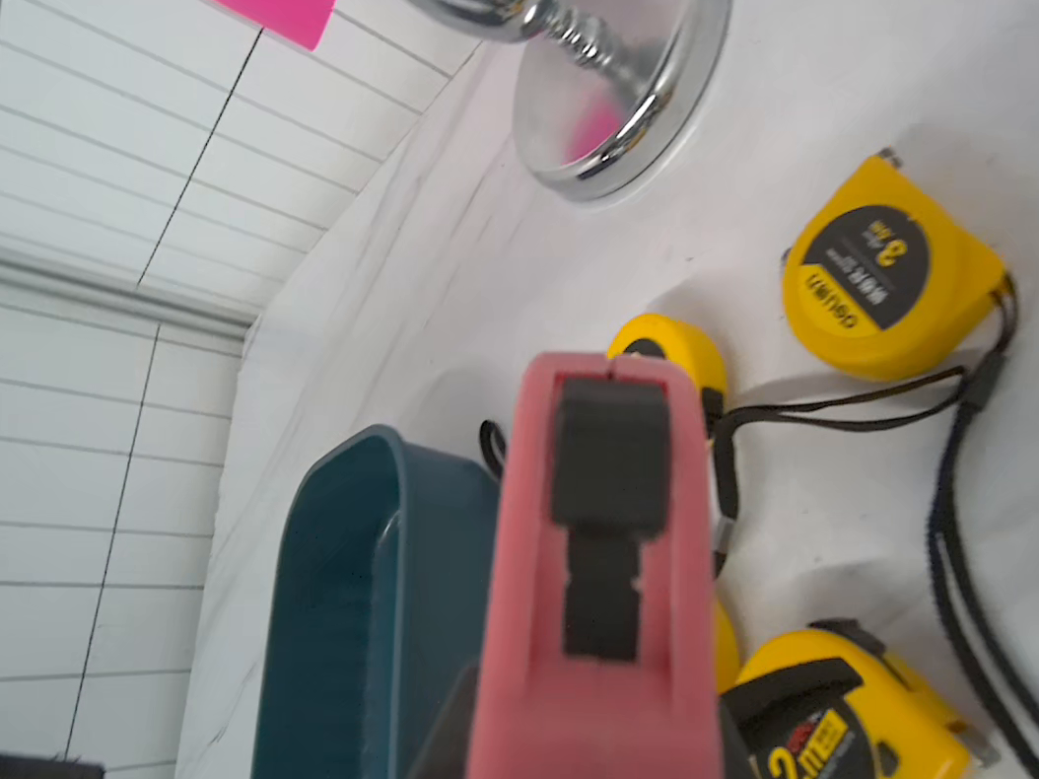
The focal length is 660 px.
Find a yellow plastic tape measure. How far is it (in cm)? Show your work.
Pixel: (893, 277)
Edges: (815, 217), (952, 349)
Span in the image = sqrt((952 - 815)**2 + (349 - 217)**2) = 190 px
Physical span ~ 5.6 cm
Depth = focal length * physical span / span in the image = 660 * 5.6 / 190 = 19.5 cm
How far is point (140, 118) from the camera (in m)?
0.61
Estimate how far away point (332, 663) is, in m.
0.40
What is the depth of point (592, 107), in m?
0.34
